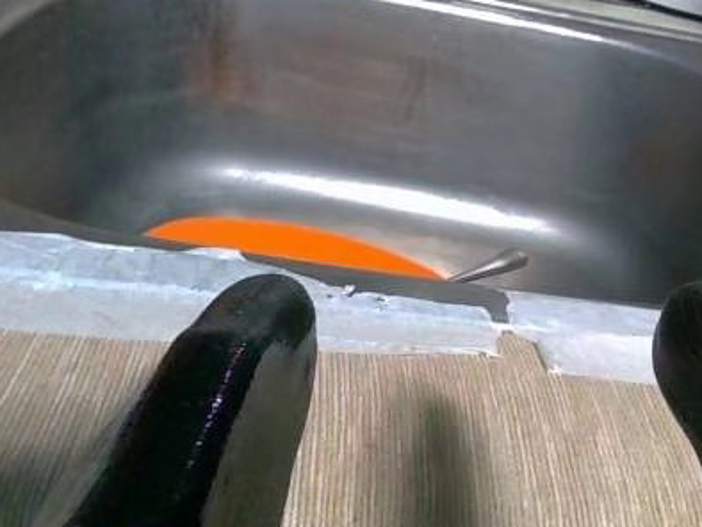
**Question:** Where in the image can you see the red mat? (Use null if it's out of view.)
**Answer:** null

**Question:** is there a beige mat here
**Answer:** yes

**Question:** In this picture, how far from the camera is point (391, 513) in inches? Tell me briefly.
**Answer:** It's about 5.8 inches away.

